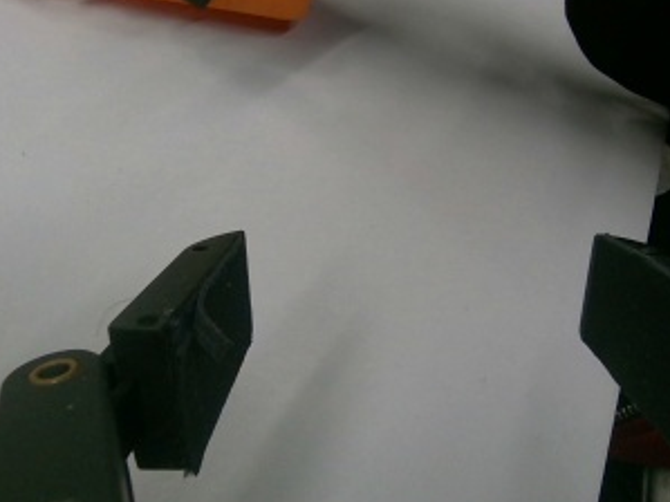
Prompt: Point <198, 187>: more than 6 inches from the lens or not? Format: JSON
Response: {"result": true}

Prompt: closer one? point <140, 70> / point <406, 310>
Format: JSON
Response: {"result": "point <406, 310>"}

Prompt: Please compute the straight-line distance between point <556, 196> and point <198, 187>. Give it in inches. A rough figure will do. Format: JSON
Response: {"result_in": 7}

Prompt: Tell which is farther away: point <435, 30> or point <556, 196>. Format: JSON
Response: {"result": "point <435, 30>"}

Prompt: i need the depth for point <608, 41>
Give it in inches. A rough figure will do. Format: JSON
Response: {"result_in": 12}

